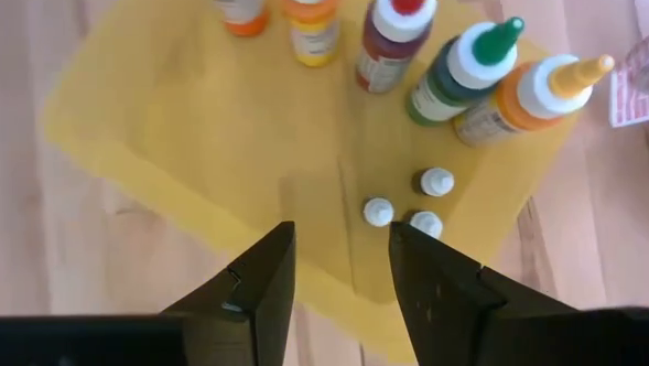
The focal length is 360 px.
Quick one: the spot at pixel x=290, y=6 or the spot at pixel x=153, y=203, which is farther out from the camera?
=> The spot at pixel x=153, y=203
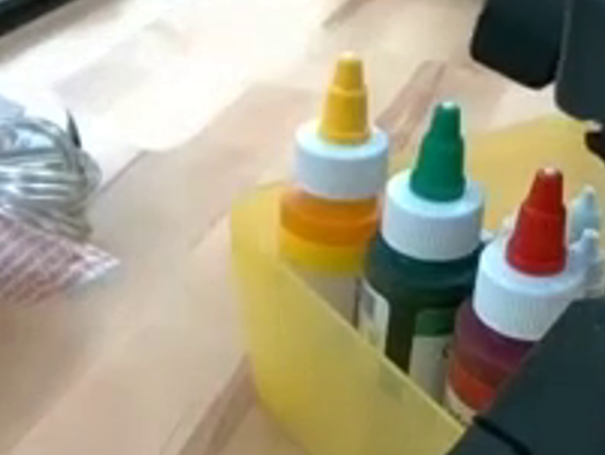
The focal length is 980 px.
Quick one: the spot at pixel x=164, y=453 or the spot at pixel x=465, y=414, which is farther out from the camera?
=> The spot at pixel x=164, y=453
